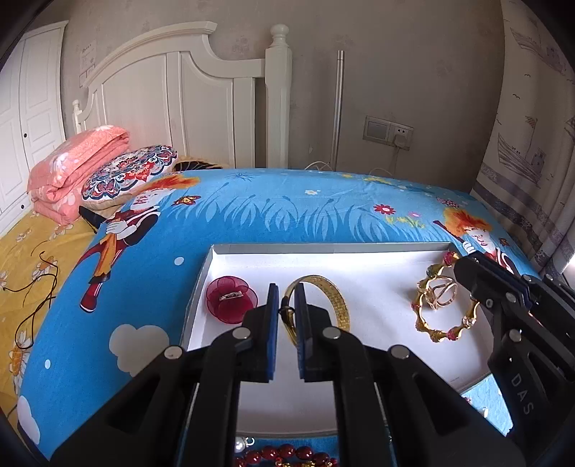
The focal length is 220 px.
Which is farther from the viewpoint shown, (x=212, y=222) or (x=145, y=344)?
(x=212, y=222)

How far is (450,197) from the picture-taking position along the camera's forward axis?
1.352 feet

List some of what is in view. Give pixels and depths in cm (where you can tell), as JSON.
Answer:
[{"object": "plain gold bangle", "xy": [338, 305]}, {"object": "dark cord", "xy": [37, 308]}, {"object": "gold ring", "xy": [440, 293]}, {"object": "pink folded quilt", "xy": [79, 169]}, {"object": "white open box", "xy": [323, 248], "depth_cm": 22.5}]

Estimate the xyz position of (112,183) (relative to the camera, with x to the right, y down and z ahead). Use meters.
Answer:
(-0.504, -0.152, 0.481)

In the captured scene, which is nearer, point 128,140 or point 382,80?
point 382,80

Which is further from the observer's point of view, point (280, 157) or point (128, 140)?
point (128, 140)

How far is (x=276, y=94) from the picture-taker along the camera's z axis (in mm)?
608

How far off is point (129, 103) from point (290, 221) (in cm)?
108.4

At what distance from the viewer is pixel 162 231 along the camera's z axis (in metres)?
0.278

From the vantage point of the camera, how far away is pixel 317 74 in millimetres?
589

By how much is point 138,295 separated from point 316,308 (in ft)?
0.663

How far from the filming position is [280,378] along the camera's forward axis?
0.470 feet

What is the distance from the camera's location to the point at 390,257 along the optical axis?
0.229 m

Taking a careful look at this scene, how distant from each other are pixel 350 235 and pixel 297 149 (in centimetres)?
58.0

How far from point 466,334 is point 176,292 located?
309mm

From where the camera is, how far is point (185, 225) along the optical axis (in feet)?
0.952

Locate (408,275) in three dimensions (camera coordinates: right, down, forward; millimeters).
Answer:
(137, 44, 221)

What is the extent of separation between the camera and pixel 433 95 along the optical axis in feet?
1.672
